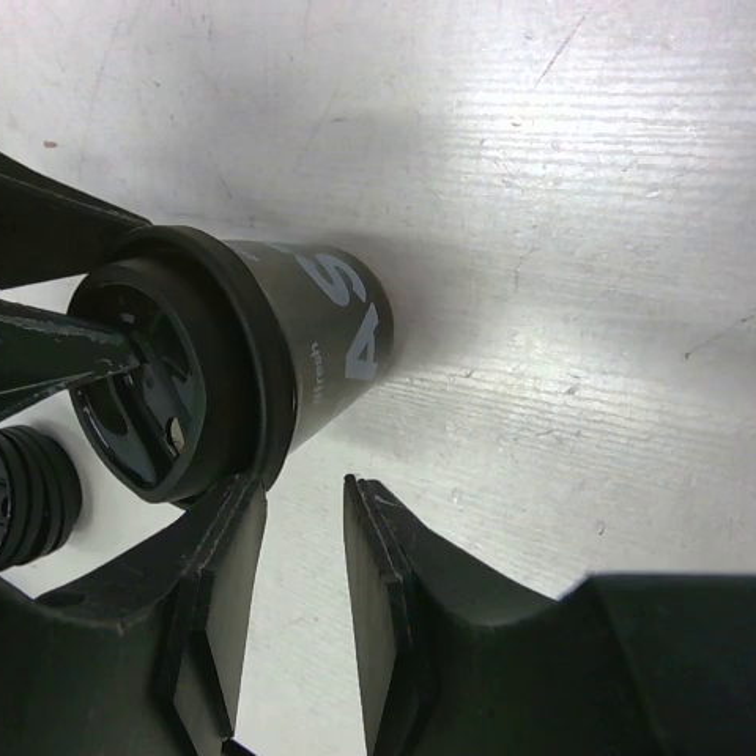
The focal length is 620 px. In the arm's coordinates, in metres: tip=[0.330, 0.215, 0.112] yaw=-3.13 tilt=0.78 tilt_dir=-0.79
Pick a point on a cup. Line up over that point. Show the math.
Cup: pixel (274, 345)
Going straight down, the gripper lands at: (453, 348)
Error right in the image ≈ -0.012 m
Error up in the image ≈ 0.022 m
Image right, in the arm's axes = (cos(yaw), sin(yaw)) = (cos(-3.13), sin(-3.13)) = (-1.000, -0.012)
Image up, in the arm's axes = (-sin(yaw), cos(yaw)) = (0.012, -1.000)
Move = error right × image right + error up × image up = -0.012 × (-1.000, -0.012) + 0.022 × (0.012, -1.000) = (0.012, -0.022) m
New position = tip + move = (0.330, 0.215) + (0.012, -0.022) = (0.342, 0.193) m
Distance to move = √(0.012² + (-0.022)²) = 0.025 m
Lined up already (within 0.02 m)? 0.025 ≥ 0.02, so no
